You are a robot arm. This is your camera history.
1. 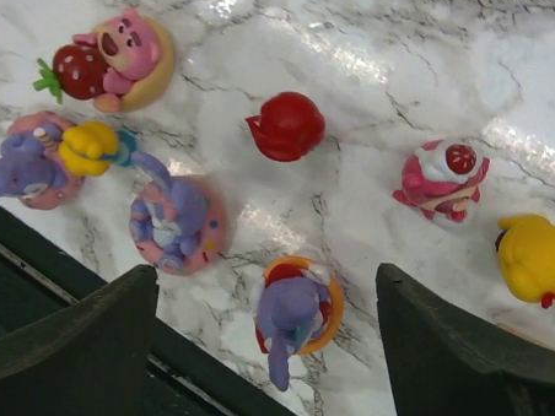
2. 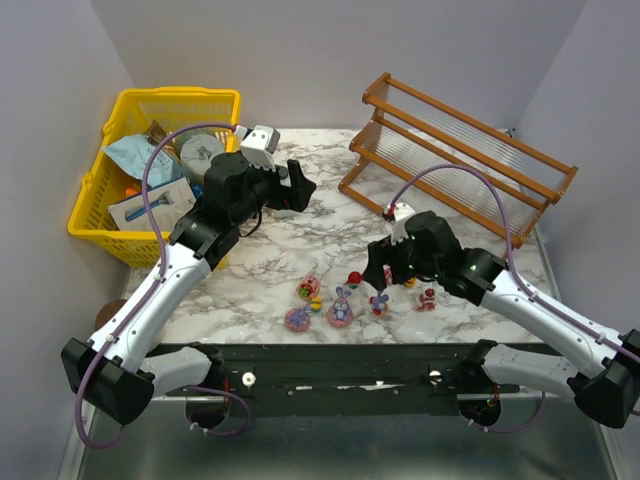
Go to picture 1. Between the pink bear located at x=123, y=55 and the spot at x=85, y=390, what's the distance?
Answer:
22.2cm
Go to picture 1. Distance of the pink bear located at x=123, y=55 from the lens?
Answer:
27.1cm
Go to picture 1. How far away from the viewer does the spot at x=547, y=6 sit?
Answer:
24.3cm
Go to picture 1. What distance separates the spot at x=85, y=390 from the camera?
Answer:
9.2cm
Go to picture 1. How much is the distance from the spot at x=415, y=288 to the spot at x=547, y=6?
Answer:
20.4cm
